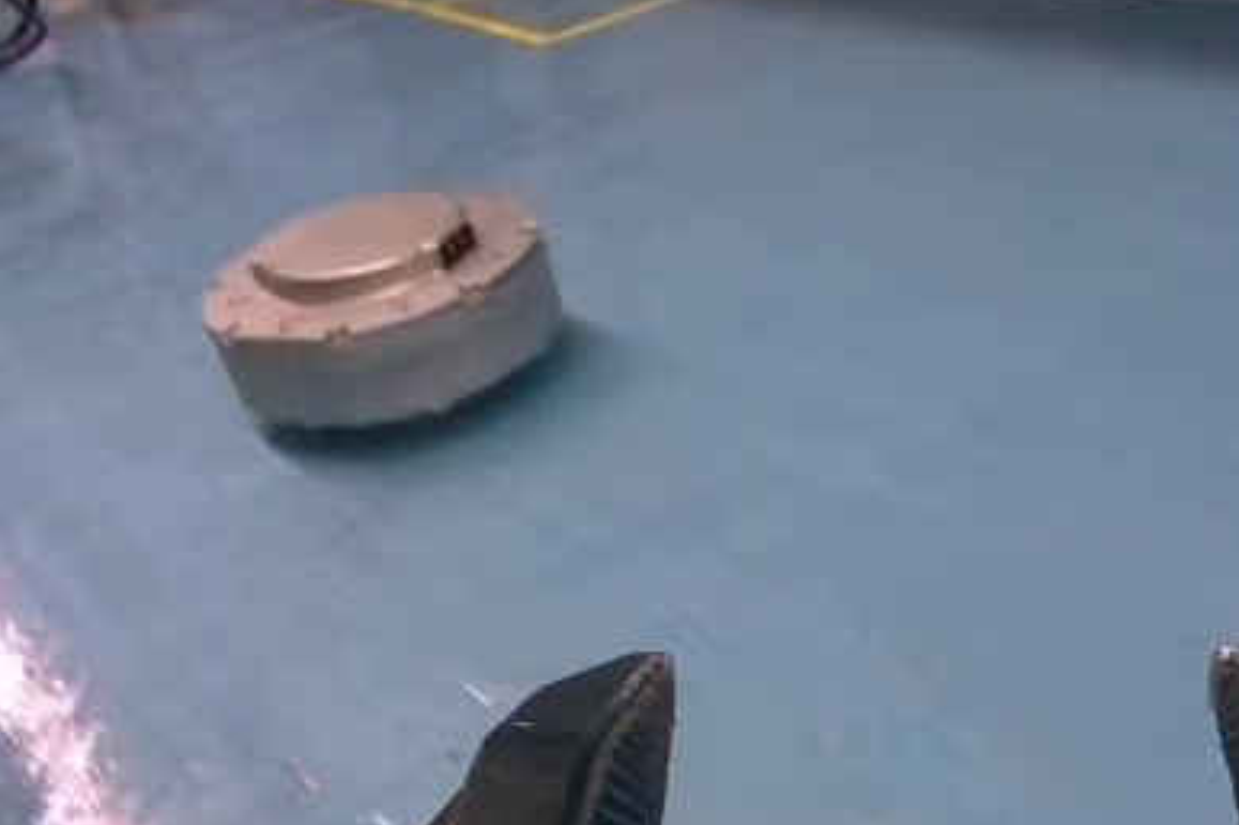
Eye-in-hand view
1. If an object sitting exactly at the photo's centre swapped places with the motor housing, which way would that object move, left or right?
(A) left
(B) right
A
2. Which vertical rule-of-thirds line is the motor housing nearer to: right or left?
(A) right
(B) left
B
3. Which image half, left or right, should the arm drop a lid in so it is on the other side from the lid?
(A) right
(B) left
A
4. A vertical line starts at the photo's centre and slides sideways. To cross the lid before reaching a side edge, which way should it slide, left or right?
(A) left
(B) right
A
